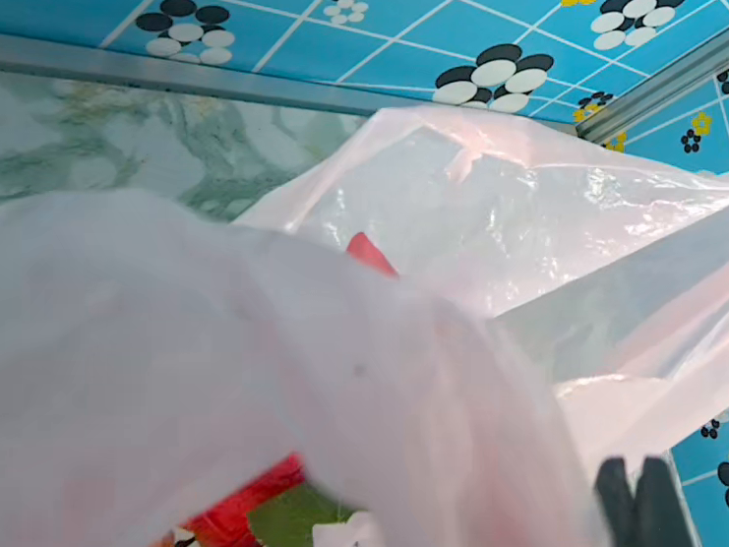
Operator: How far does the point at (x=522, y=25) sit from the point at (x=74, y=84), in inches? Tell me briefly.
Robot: Measured in 3D, the distance from the point at (x=74, y=84) to the point at (x=522, y=25) is 15.2 inches.
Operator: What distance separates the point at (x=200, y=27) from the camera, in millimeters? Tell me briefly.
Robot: In camera coordinates, the point at (x=200, y=27) has a depth of 628 millimeters.
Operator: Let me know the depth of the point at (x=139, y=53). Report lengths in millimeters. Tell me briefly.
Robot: The point at (x=139, y=53) is at a depth of 651 millimeters.
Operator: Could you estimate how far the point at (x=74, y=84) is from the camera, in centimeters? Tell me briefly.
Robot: The distance from the camera to the point at (x=74, y=84) is 59.8 centimeters.
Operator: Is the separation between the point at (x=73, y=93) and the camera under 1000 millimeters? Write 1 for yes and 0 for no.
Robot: 1
